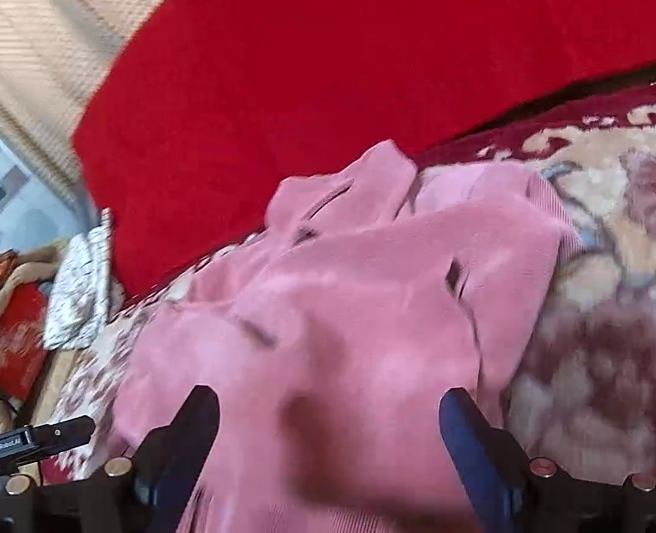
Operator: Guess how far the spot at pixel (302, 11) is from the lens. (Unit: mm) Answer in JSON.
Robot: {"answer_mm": 454}
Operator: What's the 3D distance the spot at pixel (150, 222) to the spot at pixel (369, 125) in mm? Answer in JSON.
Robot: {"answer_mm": 534}
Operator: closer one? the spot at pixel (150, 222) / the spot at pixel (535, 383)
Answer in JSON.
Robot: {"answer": "spot at pixel (535, 383)"}
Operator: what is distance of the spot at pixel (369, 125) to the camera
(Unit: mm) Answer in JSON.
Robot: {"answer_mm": 450}
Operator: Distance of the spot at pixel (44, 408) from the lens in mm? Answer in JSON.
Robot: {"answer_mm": 712}
